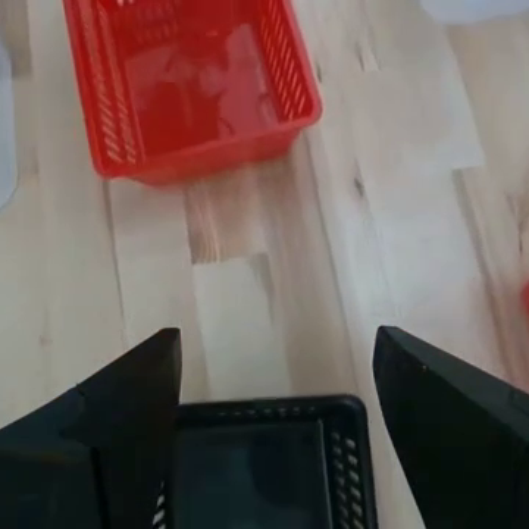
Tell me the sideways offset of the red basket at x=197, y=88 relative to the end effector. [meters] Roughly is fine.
0.03 meters left
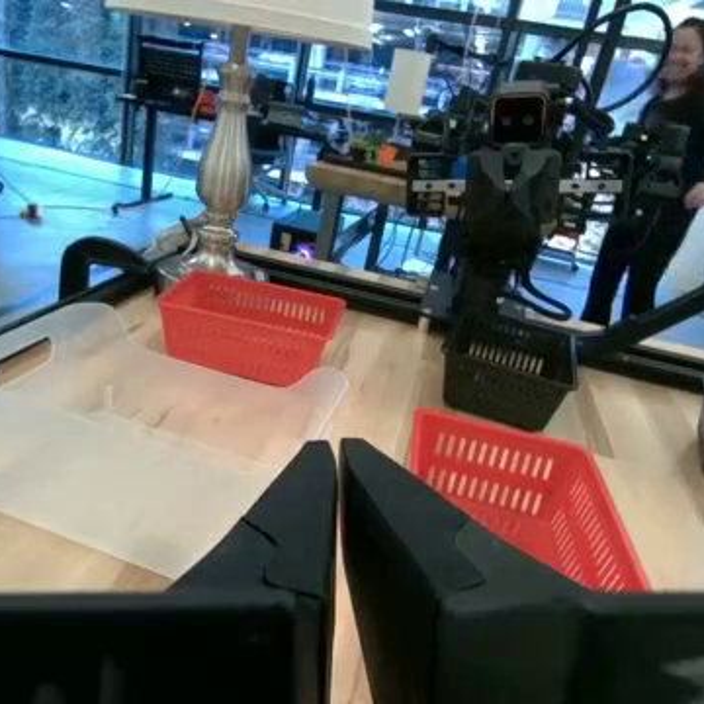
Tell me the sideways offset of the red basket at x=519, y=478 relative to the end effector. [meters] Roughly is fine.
0.15 meters right
